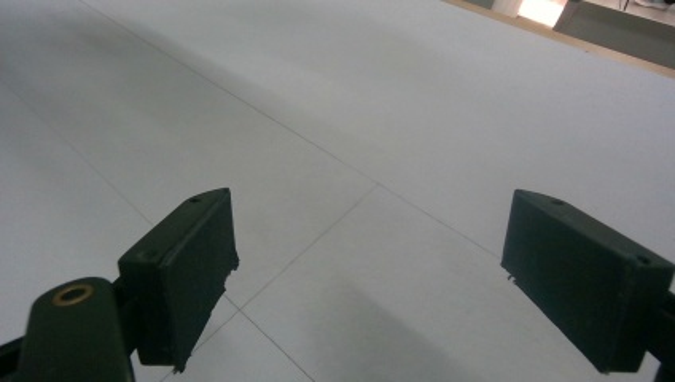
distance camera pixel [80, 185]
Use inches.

6.4 inches

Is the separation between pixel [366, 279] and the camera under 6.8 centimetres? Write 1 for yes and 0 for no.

0

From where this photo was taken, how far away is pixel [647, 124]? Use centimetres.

24.9 centimetres

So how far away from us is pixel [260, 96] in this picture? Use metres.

0.227 metres

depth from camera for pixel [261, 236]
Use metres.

0.153 metres

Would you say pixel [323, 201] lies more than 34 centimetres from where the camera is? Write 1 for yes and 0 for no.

0

